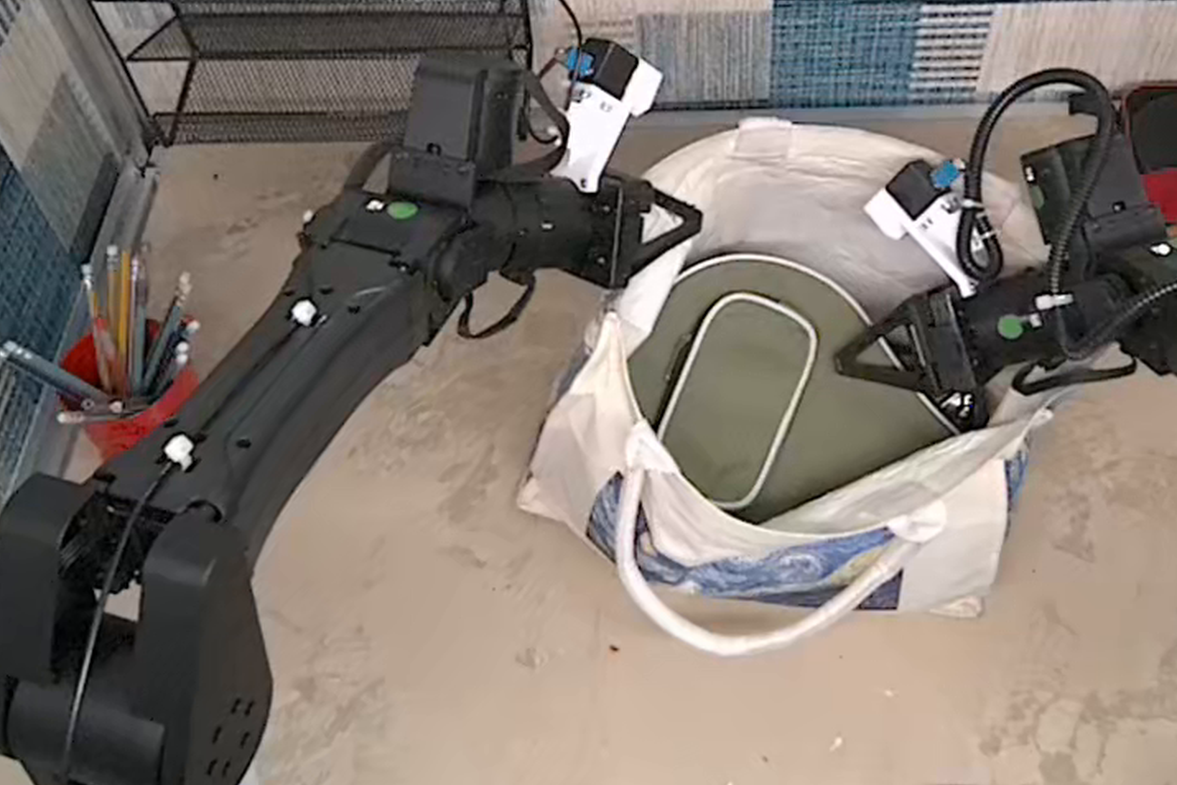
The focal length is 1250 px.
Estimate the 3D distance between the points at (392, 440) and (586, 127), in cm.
37.9
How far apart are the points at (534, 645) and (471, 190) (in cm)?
39.0
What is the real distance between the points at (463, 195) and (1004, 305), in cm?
34.0
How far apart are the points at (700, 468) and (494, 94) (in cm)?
28.7
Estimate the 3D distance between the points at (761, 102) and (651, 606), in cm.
61.3
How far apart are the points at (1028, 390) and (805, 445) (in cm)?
15.3
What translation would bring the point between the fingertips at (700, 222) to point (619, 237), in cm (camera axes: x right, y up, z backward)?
-4.9, -1.0, 9.5
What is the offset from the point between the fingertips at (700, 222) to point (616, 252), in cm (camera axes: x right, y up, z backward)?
-5.1, -1.9, 9.5
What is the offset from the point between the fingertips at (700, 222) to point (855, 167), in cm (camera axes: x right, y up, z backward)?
10.8, 3.9, -2.5
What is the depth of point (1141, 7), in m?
1.188
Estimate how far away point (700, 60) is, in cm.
122.3
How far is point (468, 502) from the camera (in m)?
0.976
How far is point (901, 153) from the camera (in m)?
0.841
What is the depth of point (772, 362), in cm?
83.8
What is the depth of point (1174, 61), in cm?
124.0
